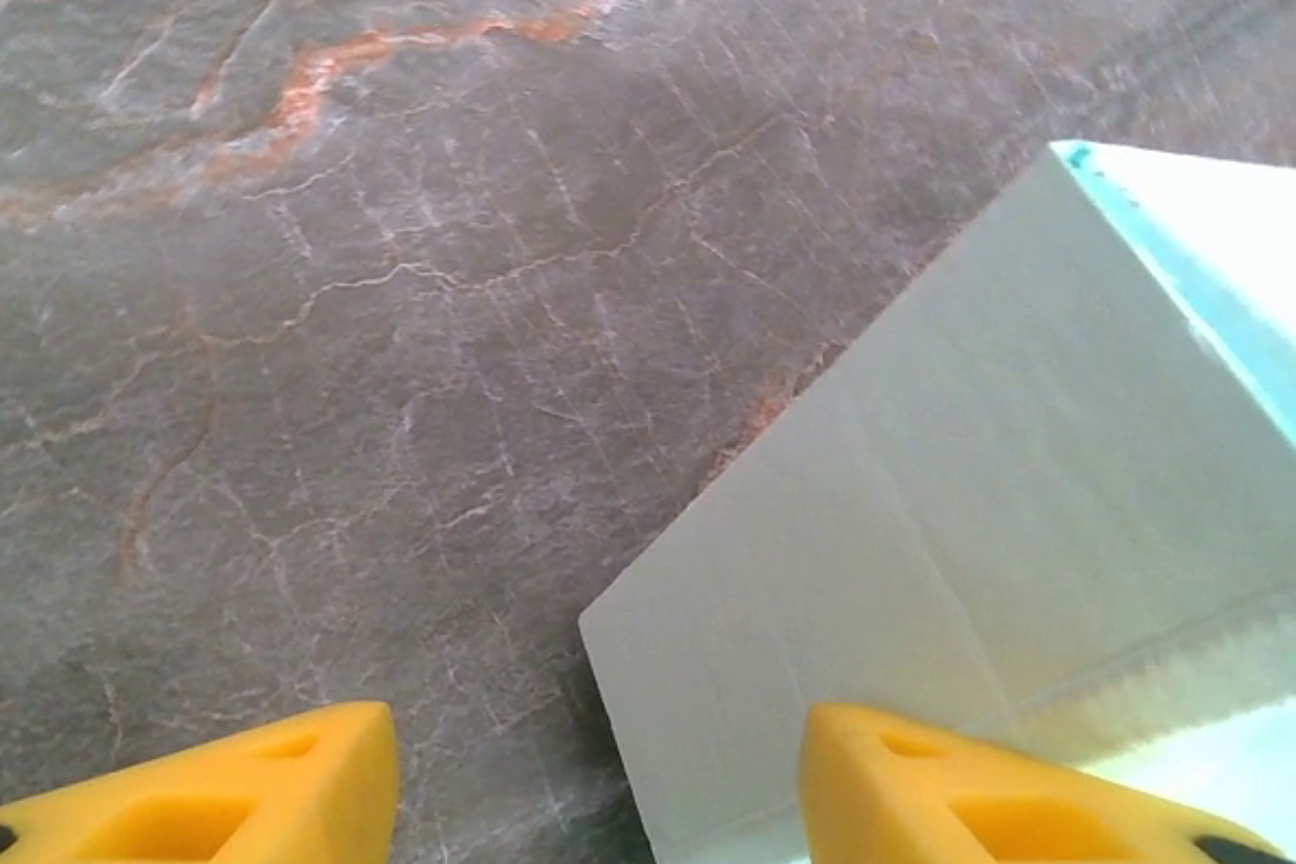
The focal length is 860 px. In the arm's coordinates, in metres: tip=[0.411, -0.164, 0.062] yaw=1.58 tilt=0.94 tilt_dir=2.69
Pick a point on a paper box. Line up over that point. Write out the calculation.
Paper box: at (1013, 531)
Where the gripper would land: (438, 744)
Gap right in the picture ~ 0.022 m
Gap up in the picture ~ 0.018 m
Picture right, in the arm's axes = (cos(yaw), sin(yaw)) = (cos(1.58), sin(1.58)) = (-0.009, 1.000)
Picture up, in the arm's axes = (-sin(yaw), cos(yaw)) = (-1.000, -0.009)
Move = gap right * picture right + gap up * picture up = 0.022 * (-0.009, 1.000) + 0.018 * (-1.000, -0.009) = (-0.018, 0.022) m
New position = tip + move = (0.411, -0.164) + (-0.018, 0.022) = (0.393, -0.142) m
Distance to move = sqrt((-0.018)**2 + 0.022**2) = 0.028 m
Lined up before moving (within 0.02 m)? 0.028 >= 0.02, so no
